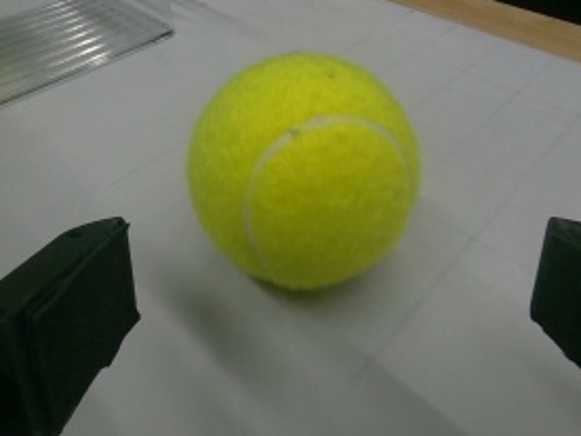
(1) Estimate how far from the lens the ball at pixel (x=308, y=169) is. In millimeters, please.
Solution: 105 millimetres
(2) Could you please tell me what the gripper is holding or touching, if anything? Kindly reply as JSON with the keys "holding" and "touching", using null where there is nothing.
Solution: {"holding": null, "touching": null}
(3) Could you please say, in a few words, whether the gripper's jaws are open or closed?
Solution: Wide open
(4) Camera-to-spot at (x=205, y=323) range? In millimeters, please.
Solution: 138 millimetres
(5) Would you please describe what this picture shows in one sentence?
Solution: A yellow tennis ball with a pale curved seam sits on a light grey surface between two dark gripper fingers, with part of a clear ribbed object at the upper left.
